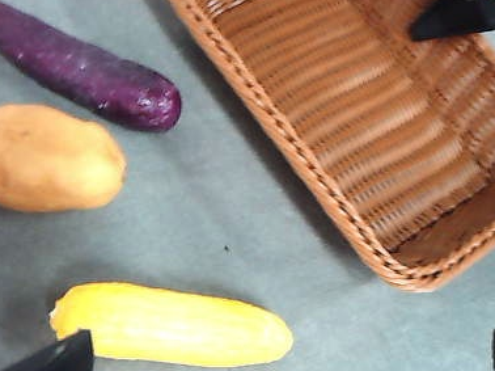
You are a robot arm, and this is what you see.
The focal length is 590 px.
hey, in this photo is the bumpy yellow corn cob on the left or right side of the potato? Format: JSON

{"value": "right"}

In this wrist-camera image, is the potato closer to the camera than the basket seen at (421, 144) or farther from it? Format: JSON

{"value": "closer"}

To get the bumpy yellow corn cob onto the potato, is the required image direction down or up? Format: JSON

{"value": "up"}

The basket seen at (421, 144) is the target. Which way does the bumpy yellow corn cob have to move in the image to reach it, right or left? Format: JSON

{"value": "right"}

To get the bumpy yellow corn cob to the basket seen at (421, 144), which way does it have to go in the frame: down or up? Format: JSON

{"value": "up"}

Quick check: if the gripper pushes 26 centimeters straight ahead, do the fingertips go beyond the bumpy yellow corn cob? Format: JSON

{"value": true}

